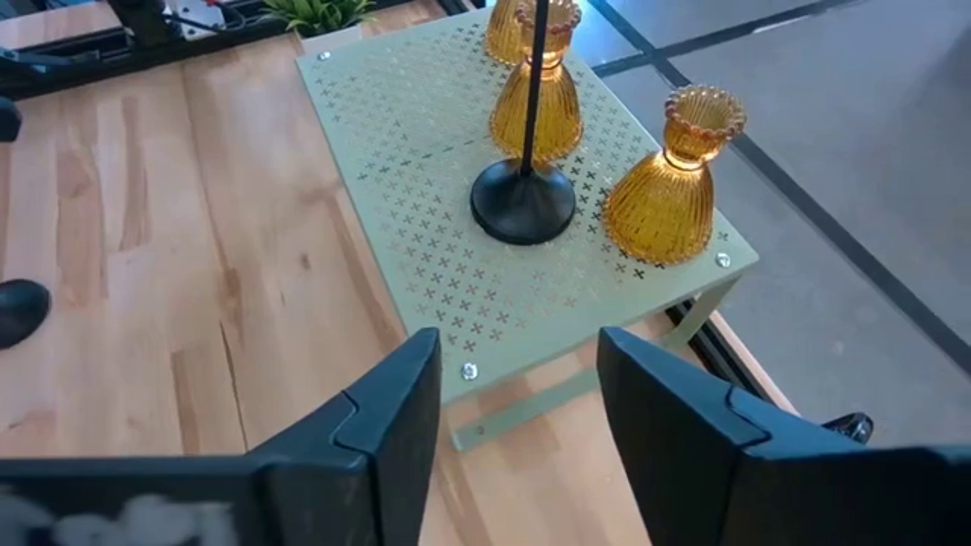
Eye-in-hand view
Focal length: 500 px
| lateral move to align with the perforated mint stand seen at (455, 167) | 31 millimeters left |
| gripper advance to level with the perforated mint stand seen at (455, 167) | 254 millimeters |
